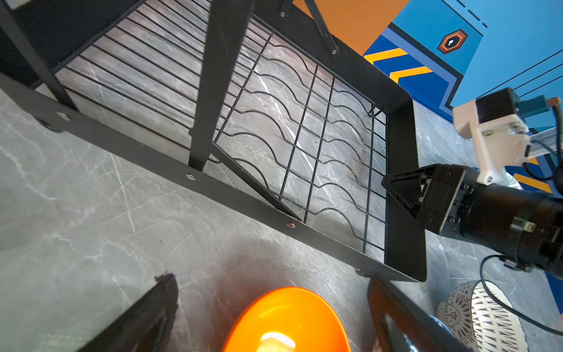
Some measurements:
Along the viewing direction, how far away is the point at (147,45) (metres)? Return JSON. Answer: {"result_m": 0.243}
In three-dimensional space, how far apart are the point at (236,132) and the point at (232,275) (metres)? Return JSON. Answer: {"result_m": 0.155}
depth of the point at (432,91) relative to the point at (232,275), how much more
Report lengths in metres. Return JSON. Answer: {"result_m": 0.310}
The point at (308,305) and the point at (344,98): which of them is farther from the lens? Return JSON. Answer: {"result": "point at (344,98)"}
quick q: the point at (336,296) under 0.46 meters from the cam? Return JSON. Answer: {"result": true}
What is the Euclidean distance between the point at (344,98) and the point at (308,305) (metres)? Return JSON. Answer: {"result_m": 0.330}
